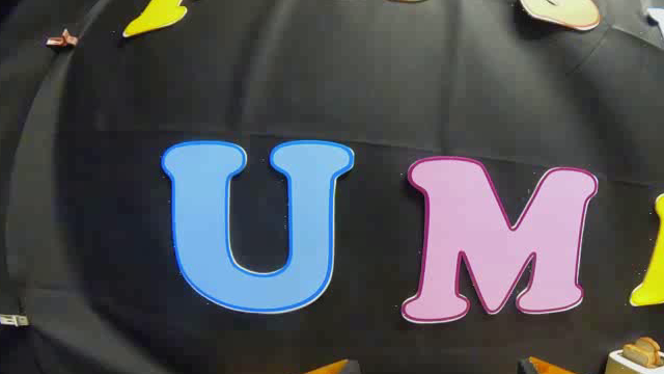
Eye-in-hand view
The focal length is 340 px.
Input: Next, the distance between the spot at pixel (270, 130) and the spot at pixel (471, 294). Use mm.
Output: 469 mm or so.
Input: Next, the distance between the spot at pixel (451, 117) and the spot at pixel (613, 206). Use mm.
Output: 374 mm or so.
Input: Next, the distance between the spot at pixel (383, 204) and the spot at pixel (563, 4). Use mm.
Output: 677 mm or so.
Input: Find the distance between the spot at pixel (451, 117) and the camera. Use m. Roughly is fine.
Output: 0.53 m.
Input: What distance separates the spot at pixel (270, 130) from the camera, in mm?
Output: Close to 548 mm.
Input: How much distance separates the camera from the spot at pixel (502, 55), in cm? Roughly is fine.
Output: Its depth is about 54 cm.
